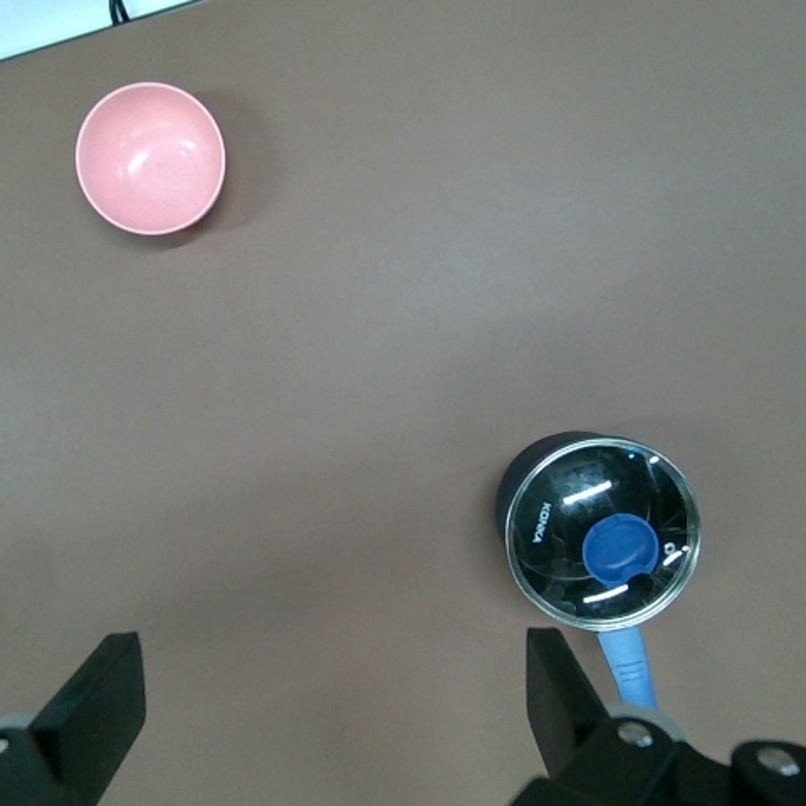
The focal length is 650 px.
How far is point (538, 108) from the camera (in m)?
0.62
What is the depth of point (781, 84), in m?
0.62
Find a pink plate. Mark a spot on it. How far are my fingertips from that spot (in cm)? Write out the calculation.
Where the fingertips would meet: at (335, 642), depth ≈ 16.4 cm
Pink plate: at (148, 143), depth ≈ 62.8 cm
Ahead = object depth − fingertip depth = 62.8 − 16.4 = 46.4 cm
Right of the fingertips ≈ -21.3 cm
Down from the fingertips ≈ -31.5 cm
Straight-line distance = √(ahead² + right² + down²) = √(46.4² + (-21.3)² + (-31.5)²) = 60.0 cm
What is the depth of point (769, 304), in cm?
63.3
